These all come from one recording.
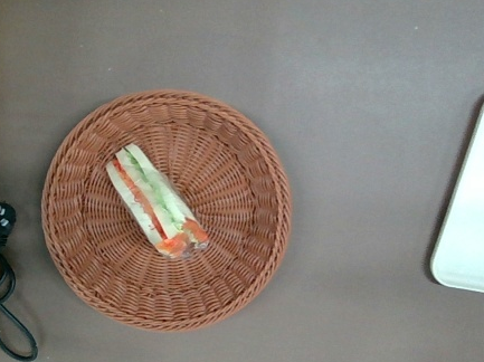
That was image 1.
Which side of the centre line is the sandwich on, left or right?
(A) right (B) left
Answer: (B)
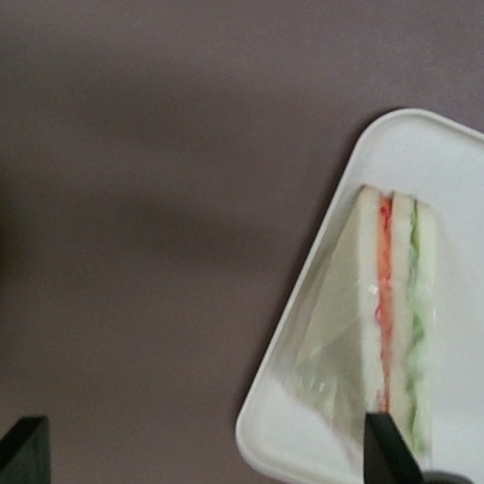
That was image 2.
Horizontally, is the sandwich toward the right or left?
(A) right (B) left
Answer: (A)
